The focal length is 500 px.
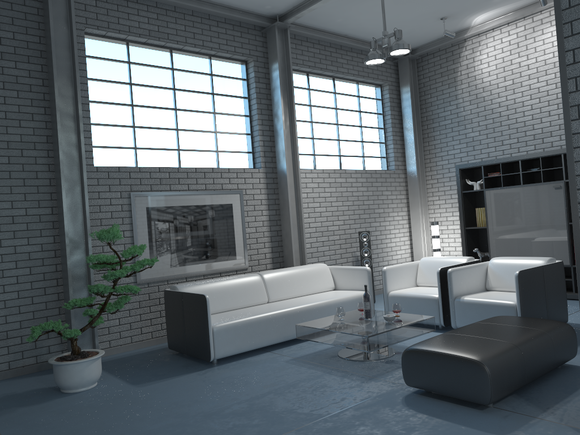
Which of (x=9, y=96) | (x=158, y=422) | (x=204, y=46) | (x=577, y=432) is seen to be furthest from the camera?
(x=204, y=46)

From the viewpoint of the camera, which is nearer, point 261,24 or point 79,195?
point 79,195

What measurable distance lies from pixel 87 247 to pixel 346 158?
4417 millimetres

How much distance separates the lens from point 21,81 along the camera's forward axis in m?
4.93

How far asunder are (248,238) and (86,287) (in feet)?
7.09

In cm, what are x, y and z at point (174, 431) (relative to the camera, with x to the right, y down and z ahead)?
(-72, 134, 314)

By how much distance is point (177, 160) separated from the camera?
6156 mm

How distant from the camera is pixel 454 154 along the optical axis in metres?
8.18

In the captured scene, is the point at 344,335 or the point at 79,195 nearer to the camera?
the point at 344,335

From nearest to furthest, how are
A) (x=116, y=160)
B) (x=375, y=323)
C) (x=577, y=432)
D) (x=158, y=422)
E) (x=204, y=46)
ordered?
(x=577, y=432) → (x=158, y=422) → (x=375, y=323) → (x=116, y=160) → (x=204, y=46)

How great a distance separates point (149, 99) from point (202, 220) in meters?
1.56

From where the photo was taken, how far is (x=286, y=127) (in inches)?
266

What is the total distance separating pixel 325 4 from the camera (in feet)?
21.1

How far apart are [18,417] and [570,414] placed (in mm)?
3669

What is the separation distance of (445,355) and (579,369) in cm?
127

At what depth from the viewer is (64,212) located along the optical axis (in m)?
4.82

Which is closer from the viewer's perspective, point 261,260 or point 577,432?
point 577,432

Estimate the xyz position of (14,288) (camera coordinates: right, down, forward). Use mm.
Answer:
(-2623, 677, 4782)

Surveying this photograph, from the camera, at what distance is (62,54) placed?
4.98m

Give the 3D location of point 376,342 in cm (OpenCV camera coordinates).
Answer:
(70, 101, 404)

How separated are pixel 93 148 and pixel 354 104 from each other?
436 cm

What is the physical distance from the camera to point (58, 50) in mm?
4956

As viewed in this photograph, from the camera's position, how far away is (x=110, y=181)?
542 cm
